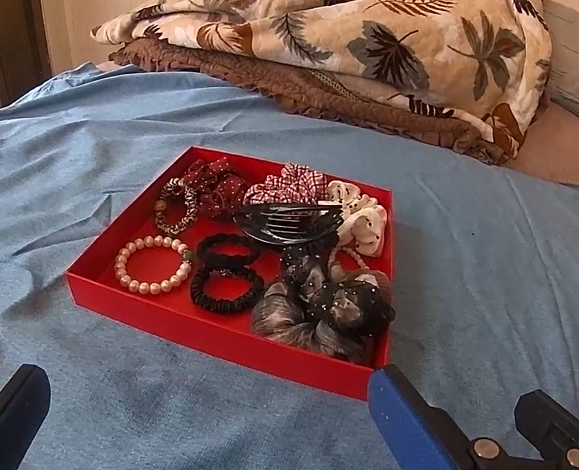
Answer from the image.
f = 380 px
Of pixel column 480, row 393 and pixel column 335, row 197, which sits deeper in the scene?
pixel column 335, row 197
what depth is the folded leaf-print quilt at column 336, row 13 at
I need it in metres. No need to be exact. Leave out the unit.
0.59
Can you see the blue cloth?
yep
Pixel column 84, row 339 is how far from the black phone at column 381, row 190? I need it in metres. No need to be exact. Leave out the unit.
black phone not visible
is there a grey-black hairpiece here
yep
How much distance separates the camera from the red tray at column 213, row 331? I need it in metres. No need to be exact. Leave out the unit.
0.23
In this image, which is closer: pixel column 216, row 38 or pixel column 59, row 49?
pixel column 216, row 38
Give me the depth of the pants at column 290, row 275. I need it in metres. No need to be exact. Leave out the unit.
not in the image
